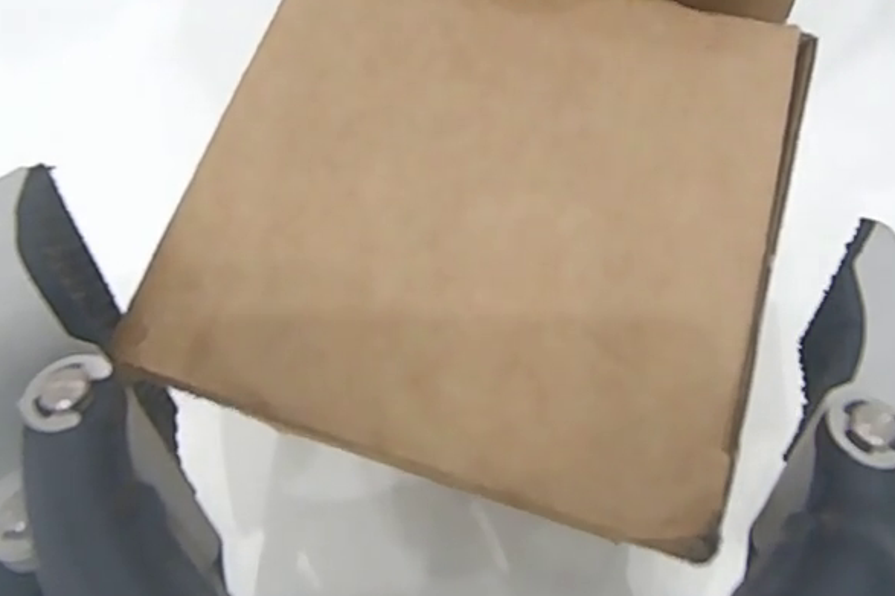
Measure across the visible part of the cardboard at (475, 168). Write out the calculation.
True size: about 8.1 cm
Edges: (226, 111), (774, 237)
Size in pixels = sqrt((774 - 226)^2 + (237 - 111)^2) = 562 px
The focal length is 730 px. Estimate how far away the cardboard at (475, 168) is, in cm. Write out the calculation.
Distance from the camera = focal length * true size / size in pixels = 730 * 8.1 / 562 = 10.5 cm
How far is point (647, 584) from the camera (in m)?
0.151
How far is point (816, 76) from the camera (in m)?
0.200
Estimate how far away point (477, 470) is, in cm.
9.1
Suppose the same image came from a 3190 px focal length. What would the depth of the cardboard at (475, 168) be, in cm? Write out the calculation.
Distance from the camera = focal length * true size / size in pixels = 3190 * 8.1 / 562 = 46.0 cm
